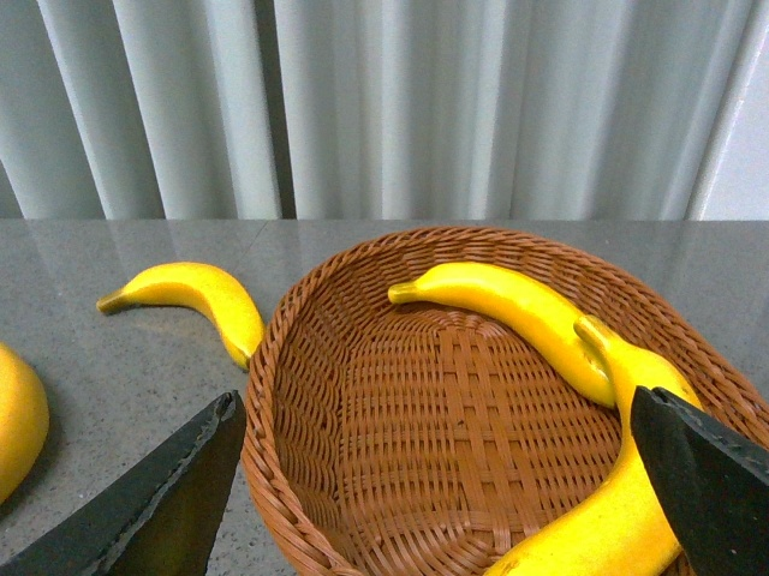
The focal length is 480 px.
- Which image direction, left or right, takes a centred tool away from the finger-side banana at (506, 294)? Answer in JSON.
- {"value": "left"}
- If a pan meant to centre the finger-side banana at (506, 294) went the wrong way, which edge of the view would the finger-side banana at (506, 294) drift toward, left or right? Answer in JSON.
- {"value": "right"}
